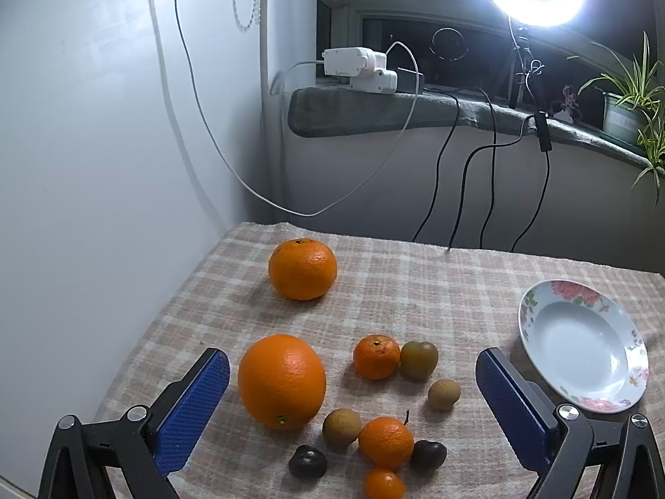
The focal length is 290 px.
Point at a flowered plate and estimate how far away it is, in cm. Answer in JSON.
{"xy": [583, 343], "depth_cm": 24.0}
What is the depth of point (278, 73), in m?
0.46
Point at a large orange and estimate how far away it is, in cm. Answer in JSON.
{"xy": [280, 378], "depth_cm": 16.8}
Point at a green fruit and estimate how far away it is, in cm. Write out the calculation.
Location: (418, 356)
Edges: (400, 359), (437, 362)
Span in pixels = sqrt((437 - 400)^2 + (362 - 359)^2) = 37 px
Real span: about 3.0 cm
Depth = focal length * real span / span in pixels = 290 * 3.0 / 37 = 23.5 cm
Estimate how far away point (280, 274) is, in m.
0.29
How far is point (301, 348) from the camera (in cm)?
19.4
